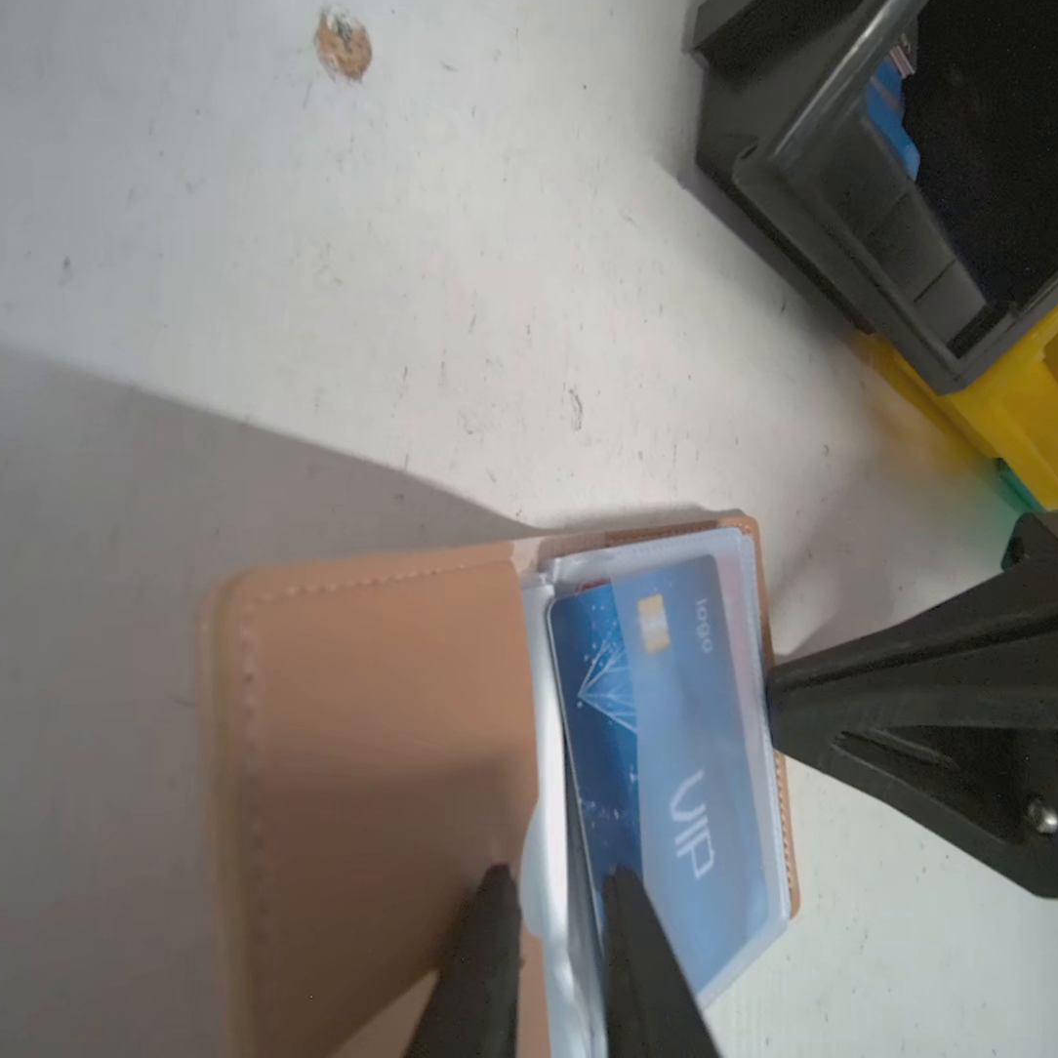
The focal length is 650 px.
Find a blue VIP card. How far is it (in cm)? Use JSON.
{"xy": [648, 673], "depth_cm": 14.7}
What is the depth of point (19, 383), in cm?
8.5
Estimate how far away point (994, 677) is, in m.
0.149
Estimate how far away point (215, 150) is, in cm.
10.4
